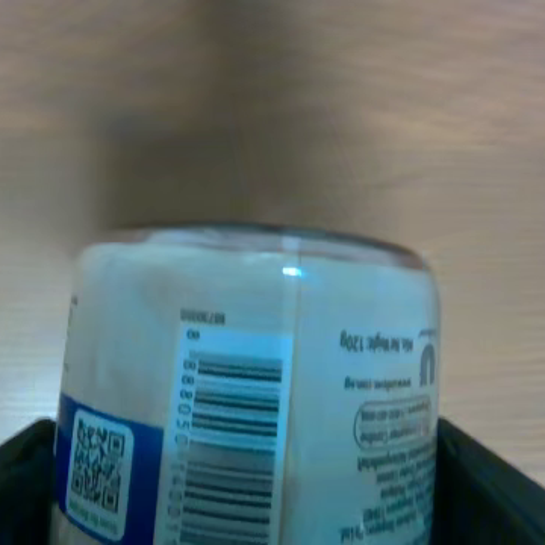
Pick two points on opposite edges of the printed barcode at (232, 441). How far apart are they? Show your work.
Physical span ≈ 1.4 cm
Endpoints: (176, 438), (284, 445)
Span in the image = √((284 − 176)² + (445 − 438)²) = 108 px
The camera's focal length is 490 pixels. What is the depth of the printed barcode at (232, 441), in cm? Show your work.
Depth = focal length × physical span ÷ span in the image = 490 × 1.4 ÷ 108 = 6.4 cm
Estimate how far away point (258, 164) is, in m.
0.20
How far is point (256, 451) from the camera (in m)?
0.06
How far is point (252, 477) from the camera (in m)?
0.06
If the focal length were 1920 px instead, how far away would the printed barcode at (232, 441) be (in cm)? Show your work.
Depth = focal length × physical span ÷ span in the image = 1920 × 1.4 ÷ 108 = 24.9 cm
